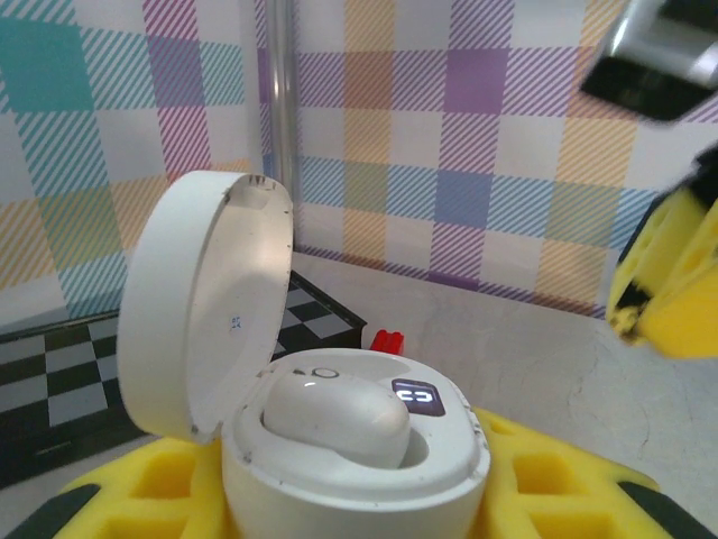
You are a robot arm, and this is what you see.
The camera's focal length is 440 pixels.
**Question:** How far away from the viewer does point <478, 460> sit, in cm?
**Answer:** approx. 6.3 centimetres

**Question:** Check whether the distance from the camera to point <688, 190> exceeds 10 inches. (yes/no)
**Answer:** no

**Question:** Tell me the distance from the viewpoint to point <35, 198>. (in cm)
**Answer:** approx. 47.9 centimetres

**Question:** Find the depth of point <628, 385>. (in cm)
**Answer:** approx. 45.7 centimetres

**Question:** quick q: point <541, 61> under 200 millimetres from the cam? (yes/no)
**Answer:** no

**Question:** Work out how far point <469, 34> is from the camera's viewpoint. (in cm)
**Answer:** approx. 63.1 centimetres

